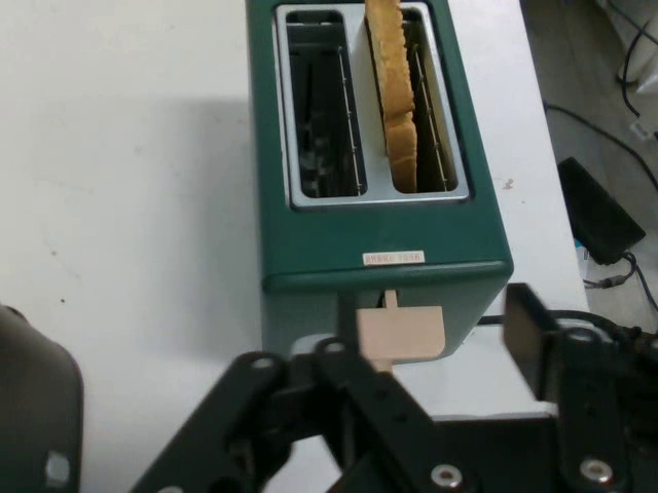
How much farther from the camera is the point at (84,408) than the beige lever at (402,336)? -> 11.4 cm.
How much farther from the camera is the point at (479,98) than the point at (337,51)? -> 17.8 cm.
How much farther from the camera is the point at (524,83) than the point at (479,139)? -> 22.8 cm.
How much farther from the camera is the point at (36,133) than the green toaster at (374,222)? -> 20.7 cm.
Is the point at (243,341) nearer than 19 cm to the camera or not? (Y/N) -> N.
